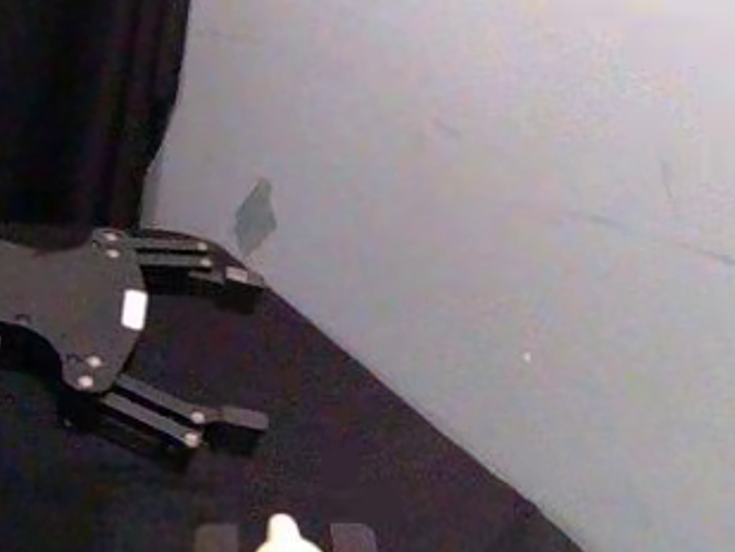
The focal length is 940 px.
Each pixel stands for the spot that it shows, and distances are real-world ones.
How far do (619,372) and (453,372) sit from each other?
0.132 metres

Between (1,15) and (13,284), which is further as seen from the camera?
(1,15)

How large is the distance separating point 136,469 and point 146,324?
8.03 inches

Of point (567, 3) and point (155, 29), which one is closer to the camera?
point (567, 3)

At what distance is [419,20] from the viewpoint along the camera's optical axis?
65.5 cm

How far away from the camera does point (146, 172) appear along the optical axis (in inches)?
40.12

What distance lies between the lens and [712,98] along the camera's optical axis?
481mm

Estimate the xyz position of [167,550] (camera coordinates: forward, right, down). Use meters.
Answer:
(0.436, -0.094, 0.130)

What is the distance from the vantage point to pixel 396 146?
67.8cm

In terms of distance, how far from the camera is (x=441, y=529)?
517 mm

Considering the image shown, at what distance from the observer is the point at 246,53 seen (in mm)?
849

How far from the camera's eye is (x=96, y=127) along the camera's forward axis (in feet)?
3.104

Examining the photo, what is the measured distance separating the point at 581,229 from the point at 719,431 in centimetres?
13.1

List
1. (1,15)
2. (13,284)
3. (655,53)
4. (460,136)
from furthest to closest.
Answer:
1. (1,15)
2. (460,136)
3. (655,53)
4. (13,284)

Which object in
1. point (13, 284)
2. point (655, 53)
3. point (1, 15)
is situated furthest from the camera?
point (1, 15)

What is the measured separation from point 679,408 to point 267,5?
0.504 meters

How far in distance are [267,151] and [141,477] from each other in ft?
1.300

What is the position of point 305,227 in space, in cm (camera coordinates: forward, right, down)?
(77.3, -5.2, -4.0)

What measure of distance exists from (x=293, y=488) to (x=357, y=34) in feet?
1.182

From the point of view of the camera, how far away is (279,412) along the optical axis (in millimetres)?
597

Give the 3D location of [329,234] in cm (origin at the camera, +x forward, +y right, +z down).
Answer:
(74.5, -3.2, -3.3)

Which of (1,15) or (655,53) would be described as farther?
(1,15)

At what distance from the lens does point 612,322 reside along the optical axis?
1.737ft
